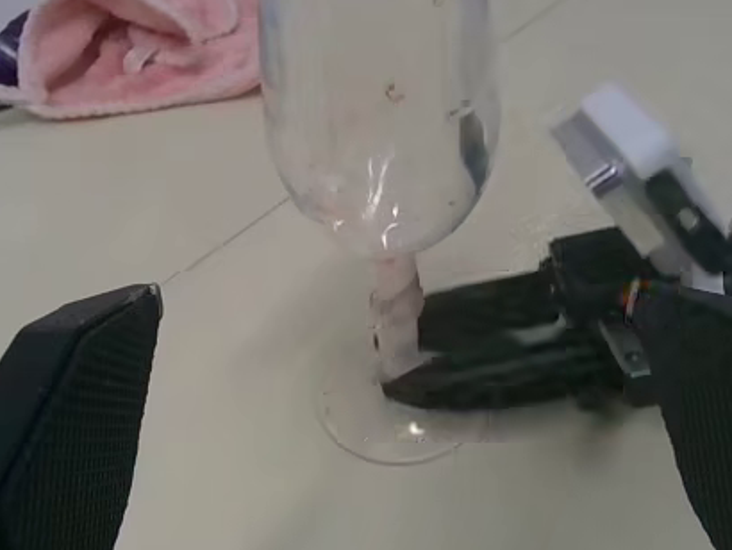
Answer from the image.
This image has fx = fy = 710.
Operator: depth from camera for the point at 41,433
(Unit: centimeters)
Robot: roughly 6 cm
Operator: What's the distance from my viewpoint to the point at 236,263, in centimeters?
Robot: roughly 36 cm
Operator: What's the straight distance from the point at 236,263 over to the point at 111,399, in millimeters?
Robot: roughly 277 mm
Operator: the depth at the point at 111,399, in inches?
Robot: roughly 3 in
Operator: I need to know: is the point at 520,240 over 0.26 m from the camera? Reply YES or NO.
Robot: YES
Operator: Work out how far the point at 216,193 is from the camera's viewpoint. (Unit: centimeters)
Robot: roughly 41 cm
